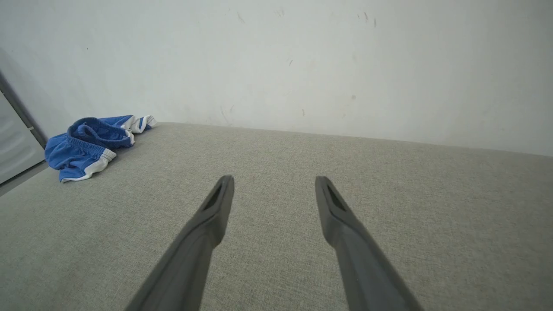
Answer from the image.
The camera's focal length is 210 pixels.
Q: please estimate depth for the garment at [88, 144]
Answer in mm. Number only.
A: 381
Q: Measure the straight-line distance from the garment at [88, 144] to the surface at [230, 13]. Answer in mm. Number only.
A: 410
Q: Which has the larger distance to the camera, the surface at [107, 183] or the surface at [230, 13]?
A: surface at [230, 13]
